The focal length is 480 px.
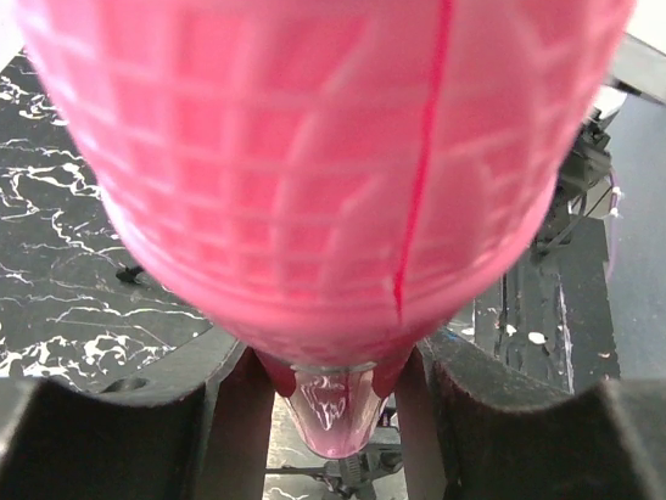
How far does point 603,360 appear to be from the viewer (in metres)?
0.502

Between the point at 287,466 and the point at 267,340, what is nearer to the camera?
the point at 267,340

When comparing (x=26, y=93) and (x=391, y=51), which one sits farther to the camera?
(x=26, y=93)

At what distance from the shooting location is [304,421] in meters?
0.129

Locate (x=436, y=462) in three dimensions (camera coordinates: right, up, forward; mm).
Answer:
(17, -35, 79)

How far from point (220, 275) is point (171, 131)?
21 mm

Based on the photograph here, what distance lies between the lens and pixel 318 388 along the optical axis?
0.104 metres

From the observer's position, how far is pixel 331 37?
3.9 centimetres

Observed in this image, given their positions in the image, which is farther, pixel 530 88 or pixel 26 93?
pixel 26 93

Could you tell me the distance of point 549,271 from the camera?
55.9 centimetres

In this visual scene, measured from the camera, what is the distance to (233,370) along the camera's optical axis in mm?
85

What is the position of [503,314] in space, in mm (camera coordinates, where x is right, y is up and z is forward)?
(191, -72, 532)

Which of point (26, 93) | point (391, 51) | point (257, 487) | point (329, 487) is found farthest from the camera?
point (26, 93)

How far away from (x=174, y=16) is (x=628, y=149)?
0.781m

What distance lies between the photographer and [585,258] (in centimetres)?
57.0

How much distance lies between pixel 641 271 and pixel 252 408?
1.974 feet

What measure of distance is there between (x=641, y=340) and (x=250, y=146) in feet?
1.948

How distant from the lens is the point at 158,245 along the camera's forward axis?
2.51 inches

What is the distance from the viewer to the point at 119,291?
521mm

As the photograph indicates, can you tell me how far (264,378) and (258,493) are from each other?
0.027 m

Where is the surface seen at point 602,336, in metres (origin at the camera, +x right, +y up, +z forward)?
(0.295, -0.095, 0.517)

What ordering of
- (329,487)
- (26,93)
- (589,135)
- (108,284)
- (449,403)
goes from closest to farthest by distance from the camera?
1. (449,403)
2. (329,487)
3. (589,135)
4. (108,284)
5. (26,93)

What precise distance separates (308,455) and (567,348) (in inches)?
11.60
